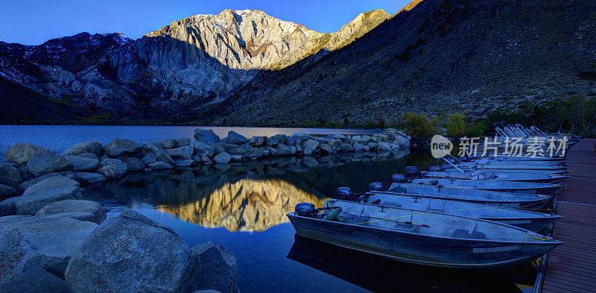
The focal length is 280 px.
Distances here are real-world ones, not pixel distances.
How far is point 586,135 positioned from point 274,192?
52.1 metres

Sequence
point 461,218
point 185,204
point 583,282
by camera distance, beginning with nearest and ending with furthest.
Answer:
point 583,282 → point 461,218 → point 185,204

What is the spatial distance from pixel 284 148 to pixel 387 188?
22874 mm

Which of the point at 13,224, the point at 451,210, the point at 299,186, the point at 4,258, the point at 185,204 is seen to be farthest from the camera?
the point at 299,186

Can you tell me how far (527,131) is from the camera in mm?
43375

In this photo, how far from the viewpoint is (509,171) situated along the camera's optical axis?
59.2 ft

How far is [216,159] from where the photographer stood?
31.5 meters

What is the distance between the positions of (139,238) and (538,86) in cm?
8202

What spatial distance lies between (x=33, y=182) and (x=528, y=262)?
2496 centimetres

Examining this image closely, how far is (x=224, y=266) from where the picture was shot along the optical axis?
6.26m

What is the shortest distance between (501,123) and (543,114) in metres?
8.55

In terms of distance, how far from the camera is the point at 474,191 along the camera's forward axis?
1370 cm

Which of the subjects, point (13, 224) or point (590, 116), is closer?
point (13, 224)

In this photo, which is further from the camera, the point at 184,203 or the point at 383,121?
the point at 383,121

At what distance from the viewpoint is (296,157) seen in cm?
3672

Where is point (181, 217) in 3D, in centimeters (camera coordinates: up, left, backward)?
(-356, 587, -1388)

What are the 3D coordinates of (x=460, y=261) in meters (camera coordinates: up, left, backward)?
(-3.42, -4.82, -8.20)

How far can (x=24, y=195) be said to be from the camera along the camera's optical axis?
40.1ft

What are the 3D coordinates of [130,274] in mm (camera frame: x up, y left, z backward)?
(-1980, 2585, -4258)

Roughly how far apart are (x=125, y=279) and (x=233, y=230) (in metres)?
8.23

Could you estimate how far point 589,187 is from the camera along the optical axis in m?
14.1

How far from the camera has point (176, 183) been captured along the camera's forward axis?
69.9 feet

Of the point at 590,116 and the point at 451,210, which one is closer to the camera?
the point at 451,210
